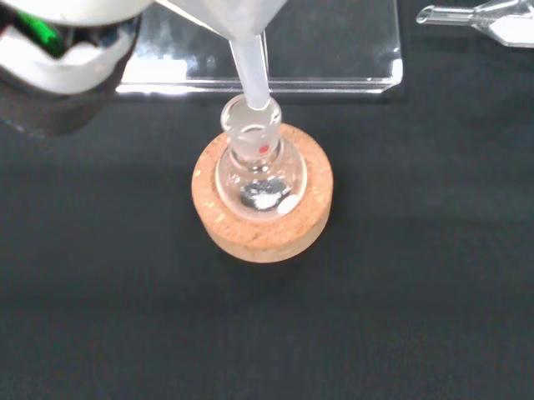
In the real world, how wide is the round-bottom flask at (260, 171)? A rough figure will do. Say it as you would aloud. Four centimetres.
